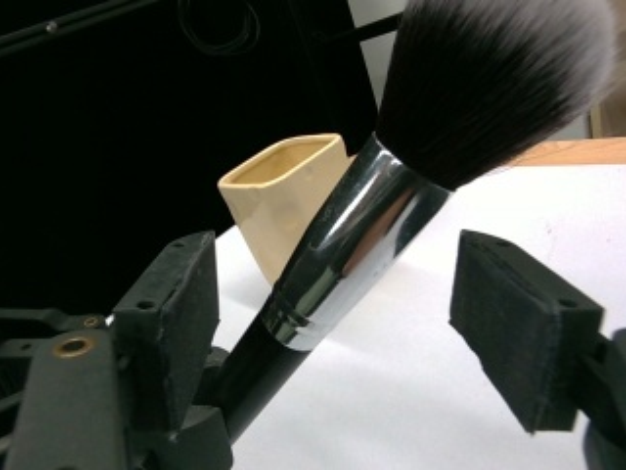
Operator: I'd like to know the width of the silver ferrule.
A: 0.9 centimetres
B: 0.2 centimetres
C: 2.0 centimetres
D: 0.4 centimetres
Robot: C
Operator: what's the real distance the silver ferrule located at column 382, row 202 to the cup located at column 276, row 188
A: 32.1 centimetres
B: 19.2 centimetres
C: 11.4 centimetres
Robot: B
